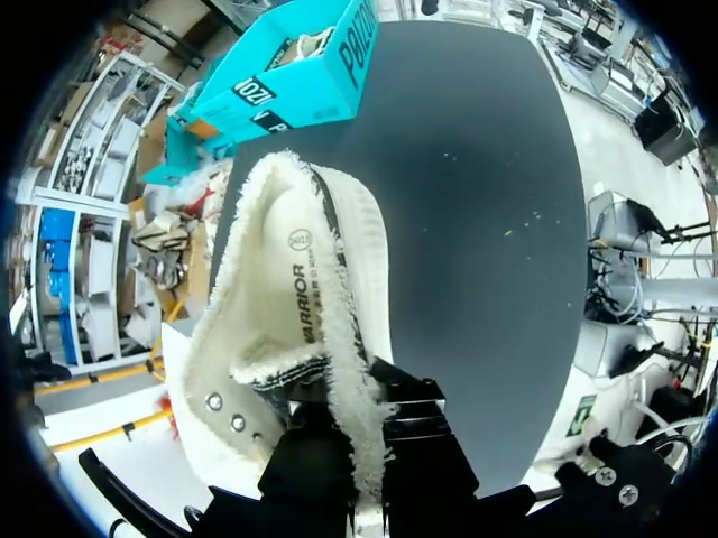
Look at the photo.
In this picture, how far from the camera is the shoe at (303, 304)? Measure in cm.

~12.4 cm

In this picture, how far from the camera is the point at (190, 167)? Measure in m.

~1.152 m

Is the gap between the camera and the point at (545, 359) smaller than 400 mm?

yes

